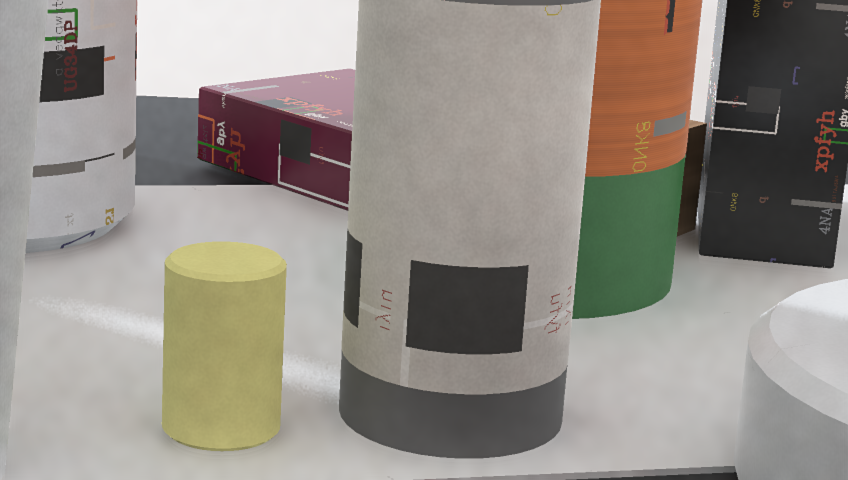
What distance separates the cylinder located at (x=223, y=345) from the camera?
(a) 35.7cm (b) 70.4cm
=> (a)
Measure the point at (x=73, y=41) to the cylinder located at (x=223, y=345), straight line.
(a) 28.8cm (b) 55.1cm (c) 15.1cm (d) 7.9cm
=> (c)
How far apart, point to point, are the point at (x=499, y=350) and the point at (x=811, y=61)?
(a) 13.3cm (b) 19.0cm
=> (b)
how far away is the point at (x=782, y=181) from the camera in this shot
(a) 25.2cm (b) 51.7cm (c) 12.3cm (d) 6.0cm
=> (b)
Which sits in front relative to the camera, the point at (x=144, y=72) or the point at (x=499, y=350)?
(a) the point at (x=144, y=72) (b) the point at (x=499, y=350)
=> (b)
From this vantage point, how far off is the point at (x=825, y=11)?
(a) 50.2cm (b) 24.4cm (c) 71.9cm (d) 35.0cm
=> (a)
